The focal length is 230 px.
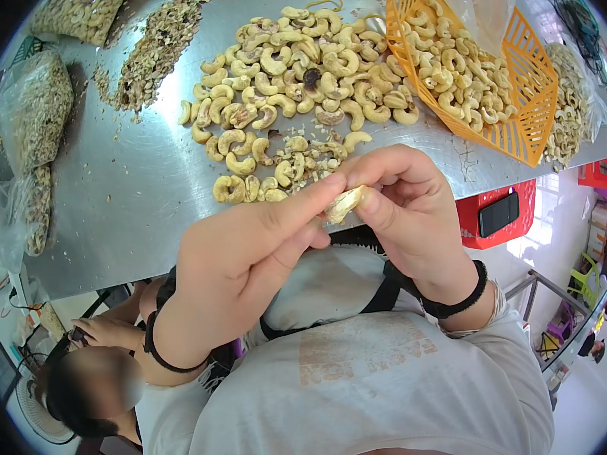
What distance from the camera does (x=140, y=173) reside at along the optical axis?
202 millimetres

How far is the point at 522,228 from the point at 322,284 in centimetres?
66.8

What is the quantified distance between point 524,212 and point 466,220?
0.239 m

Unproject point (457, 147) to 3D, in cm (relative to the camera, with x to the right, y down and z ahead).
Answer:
(16.3, -8.7, 20.0)

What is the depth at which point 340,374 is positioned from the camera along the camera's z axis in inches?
5.85

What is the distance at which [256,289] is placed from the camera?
0.374 feet

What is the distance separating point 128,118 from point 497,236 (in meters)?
0.783

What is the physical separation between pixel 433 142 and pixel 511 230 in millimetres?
542

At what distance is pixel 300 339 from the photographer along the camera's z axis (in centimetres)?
20.8

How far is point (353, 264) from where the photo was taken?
1.006 feet

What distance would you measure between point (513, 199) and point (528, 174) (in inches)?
12.73

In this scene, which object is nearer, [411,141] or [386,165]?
[386,165]

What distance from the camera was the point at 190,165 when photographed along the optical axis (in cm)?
20.3

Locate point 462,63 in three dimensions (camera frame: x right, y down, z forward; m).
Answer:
(0.158, -0.167, 0.150)

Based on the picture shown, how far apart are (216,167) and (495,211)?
59.0cm

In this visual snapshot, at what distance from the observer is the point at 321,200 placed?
0.106m

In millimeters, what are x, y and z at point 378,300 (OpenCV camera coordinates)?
(89, 88, 262)

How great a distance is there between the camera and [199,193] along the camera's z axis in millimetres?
210

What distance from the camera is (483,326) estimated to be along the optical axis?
0.192m
